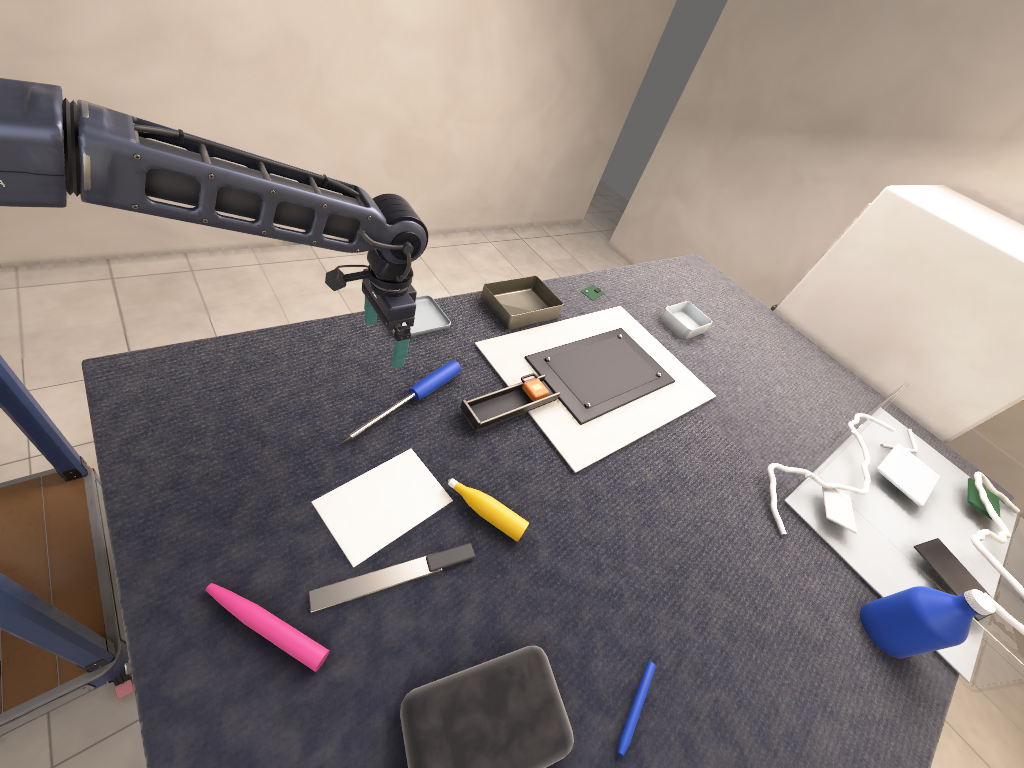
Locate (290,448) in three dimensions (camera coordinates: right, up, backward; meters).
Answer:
(-0.442, -0.129, -0.857)

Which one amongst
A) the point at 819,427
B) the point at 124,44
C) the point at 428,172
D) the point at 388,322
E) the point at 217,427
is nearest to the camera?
the point at 388,322

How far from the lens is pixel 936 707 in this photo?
0.878 m

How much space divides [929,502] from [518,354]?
133.3 cm

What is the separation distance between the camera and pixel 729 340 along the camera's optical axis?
164.3 cm

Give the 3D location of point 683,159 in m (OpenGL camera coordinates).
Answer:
(1.182, 1.547, -2.959)

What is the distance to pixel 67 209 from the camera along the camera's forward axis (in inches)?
70.91

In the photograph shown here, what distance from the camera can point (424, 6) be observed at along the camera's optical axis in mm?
1996

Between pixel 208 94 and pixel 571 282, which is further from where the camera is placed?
pixel 208 94

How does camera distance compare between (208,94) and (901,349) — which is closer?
(901,349)

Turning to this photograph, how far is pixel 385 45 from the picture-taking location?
2.020 m

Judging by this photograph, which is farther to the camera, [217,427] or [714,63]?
[714,63]

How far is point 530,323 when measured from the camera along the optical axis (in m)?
1.344

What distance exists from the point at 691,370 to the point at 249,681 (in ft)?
4.463

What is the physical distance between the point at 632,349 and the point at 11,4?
89.39 inches

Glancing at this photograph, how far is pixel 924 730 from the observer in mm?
839

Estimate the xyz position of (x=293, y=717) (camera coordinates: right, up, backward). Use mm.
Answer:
(-304, -464, -597)

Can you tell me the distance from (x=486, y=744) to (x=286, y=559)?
16.58 inches

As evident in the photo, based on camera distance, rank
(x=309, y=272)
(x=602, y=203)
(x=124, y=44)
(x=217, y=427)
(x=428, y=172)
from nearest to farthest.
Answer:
(x=217, y=427) < (x=124, y=44) < (x=309, y=272) < (x=428, y=172) < (x=602, y=203)

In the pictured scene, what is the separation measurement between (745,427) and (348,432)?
113.6 centimetres

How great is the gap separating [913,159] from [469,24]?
2284 mm

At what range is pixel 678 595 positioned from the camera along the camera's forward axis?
88.2 cm

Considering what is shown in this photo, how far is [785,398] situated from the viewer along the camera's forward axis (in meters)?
1.485
